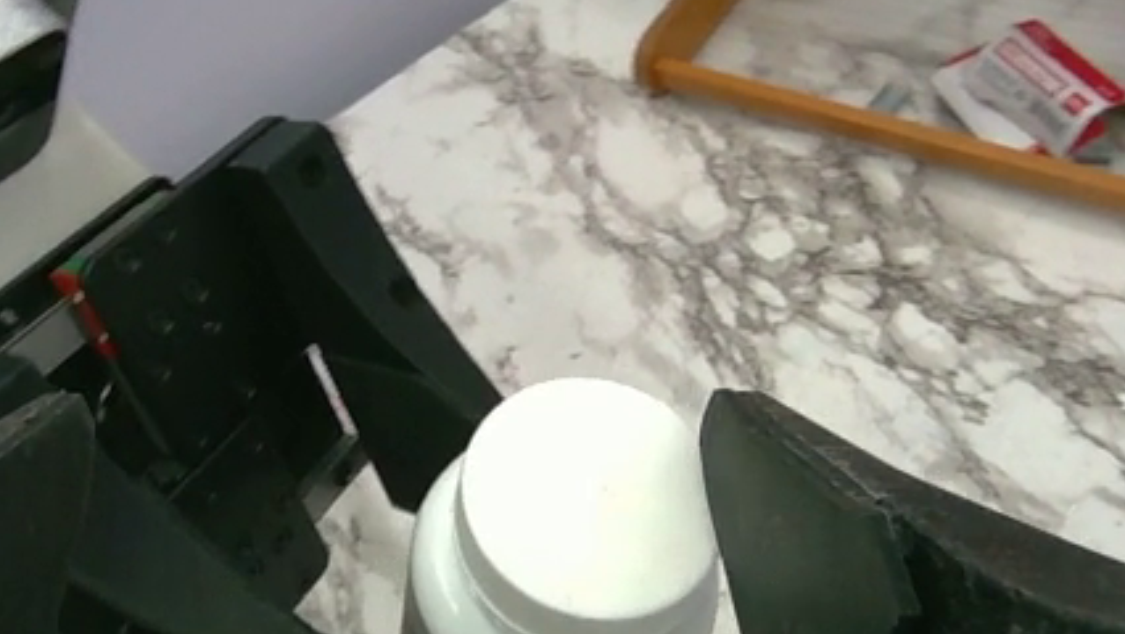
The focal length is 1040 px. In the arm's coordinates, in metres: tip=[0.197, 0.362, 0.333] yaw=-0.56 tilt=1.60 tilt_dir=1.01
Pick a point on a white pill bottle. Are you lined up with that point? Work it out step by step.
White pill bottle: pixel (563, 558)
Going straight down, the gripper lands at: (450, 500)
Error right in the image ≈ 0.019 m
Error up in the image ≈ -0.020 m
Image right, in the arm's axes = (cos(yaw), sin(yaw)) = (cos(-0.56), sin(-0.56)) = (0.847, -0.531)
Image up, in the arm's axes = (-sin(yaw), cos(yaw)) = (0.531, 0.847)
Move = error right * image right + error up * image up = 0.019 * (0.847, -0.531) + (-0.020) * (0.531, 0.847) = (0.005, -0.027) m
Goal = tip + move = (0.197, 0.362) + (0.005, -0.027) = (0.202, 0.335) m
Length of the move = sqrt(0.005^2 + (-0.027)^2) = 0.027 m
Lined up (within 0.02 m)? 0.027 >= 0.02, so no
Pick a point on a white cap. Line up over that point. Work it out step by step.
White cap: pixel (582, 505)
Going straight down, the gripper lands at: (450, 500)
Error right in the image ≈ 0.023 m
Error up in the image ≈ -0.012 m
Image right, in the arm's axes = (cos(yaw), sin(yaw)) = (cos(-0.56), sin(-0.56)) = (0.847, -0.531)
Image up, in the arm's axes = (-sin(yaw), cos(yaw)) = (0.531, 0.847)
Move = error right * image right + error up * image up = 0.023 * (0.847, -0.531) + (-0.012) * (0.531, 0.847) = (0.013, -0.022) m
Goal = tip + move = (0.197, 0.362) + (0.013, -0.022) = (0.210, 0.340) m
Length of the move = sqrt(0.013^2 + (-0.022)^2) = 0.026 m
Lined up before moving (within 0.02 m)? 0.026 >= 0.02, so no
